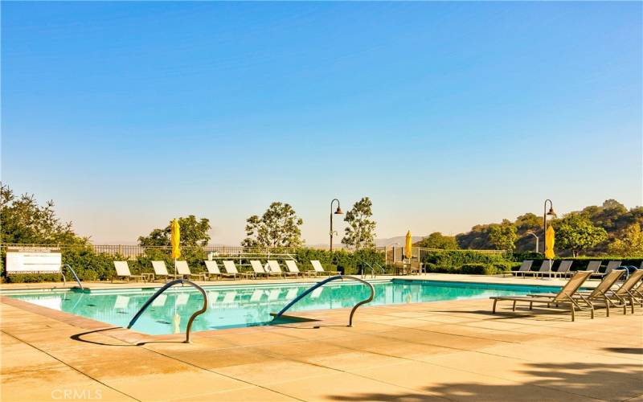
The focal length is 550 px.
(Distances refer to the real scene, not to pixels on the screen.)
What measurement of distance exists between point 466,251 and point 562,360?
1029 inches

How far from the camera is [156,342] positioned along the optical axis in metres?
6.60

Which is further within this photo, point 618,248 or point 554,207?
point 618,248

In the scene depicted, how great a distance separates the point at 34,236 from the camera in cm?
2730

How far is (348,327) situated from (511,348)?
100 inches

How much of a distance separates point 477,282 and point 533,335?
14701 mm

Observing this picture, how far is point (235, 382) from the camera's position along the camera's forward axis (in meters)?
4.70

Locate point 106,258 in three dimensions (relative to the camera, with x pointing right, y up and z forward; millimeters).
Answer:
(-8081, -2160, 20688)

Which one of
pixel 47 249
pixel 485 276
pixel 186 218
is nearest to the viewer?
pixel 47 249

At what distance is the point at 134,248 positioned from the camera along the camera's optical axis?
22047 millimetres

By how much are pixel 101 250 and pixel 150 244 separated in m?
21.1

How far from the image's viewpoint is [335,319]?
9.10 meters

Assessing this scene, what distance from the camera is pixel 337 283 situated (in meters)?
23.5

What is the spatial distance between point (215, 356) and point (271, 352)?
66 cm

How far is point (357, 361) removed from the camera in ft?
18.7

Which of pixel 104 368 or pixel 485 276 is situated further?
pixel 485 276

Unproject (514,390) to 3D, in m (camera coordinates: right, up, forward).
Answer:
(1.60, -1.56, 4.54)

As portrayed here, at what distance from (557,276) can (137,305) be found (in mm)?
21182

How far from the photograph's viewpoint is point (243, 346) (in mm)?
6555

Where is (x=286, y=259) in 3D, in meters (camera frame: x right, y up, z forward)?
(-1.61, -2.68, 25.28)

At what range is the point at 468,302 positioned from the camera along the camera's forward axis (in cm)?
1273

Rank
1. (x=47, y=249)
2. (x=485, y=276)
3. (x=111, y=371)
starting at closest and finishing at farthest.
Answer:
1. (x=111, y=371)
2. (x=47, y=249)
3. (x=485, y=276)

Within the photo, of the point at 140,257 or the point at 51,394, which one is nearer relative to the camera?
the point at 51,394
